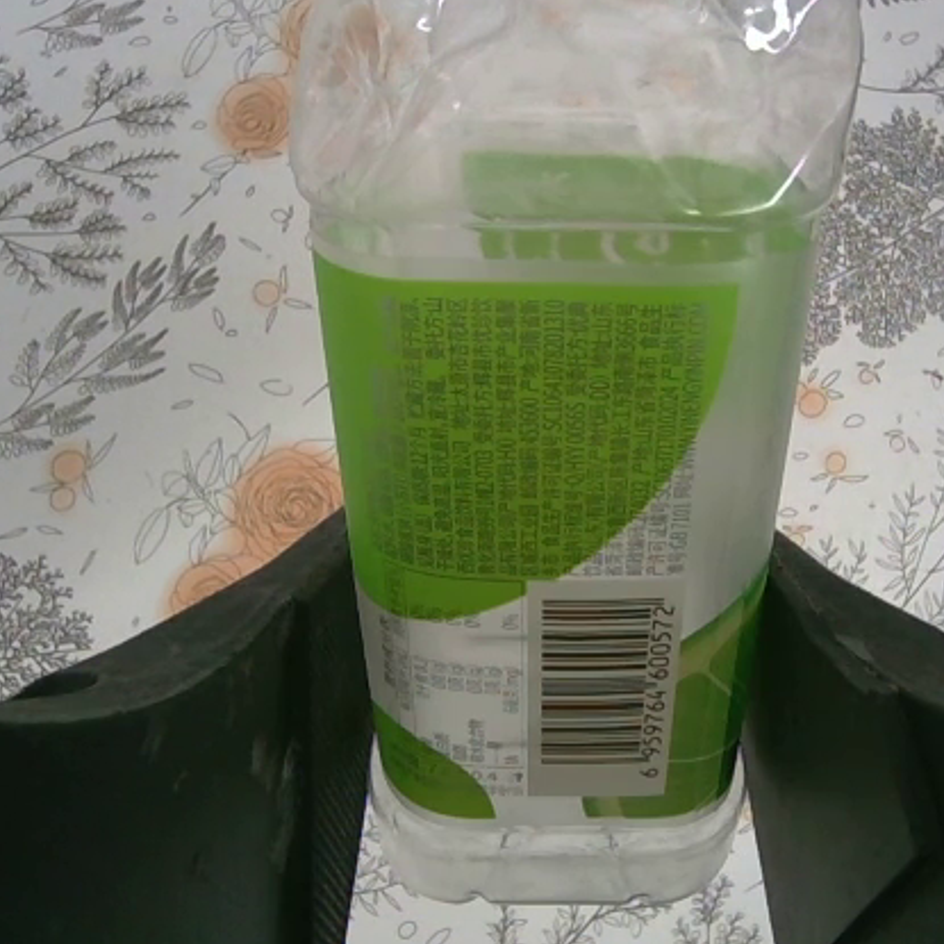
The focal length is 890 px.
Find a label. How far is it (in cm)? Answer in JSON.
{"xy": [517, 417], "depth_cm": 8.7}
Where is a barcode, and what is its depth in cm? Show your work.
Pixel: (608, 649)
Endpoints: (535, 689), (672, 689)
Size in pixels = 672 - 535 = 137 px
Physical size ≈ 1.6 cm
Depth = focal length * physical size / size in pixels = 890 * 1.6 / 137 = 10.4 cm
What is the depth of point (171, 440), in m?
0.31
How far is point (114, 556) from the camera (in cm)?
30.5
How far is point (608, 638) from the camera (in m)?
0.10
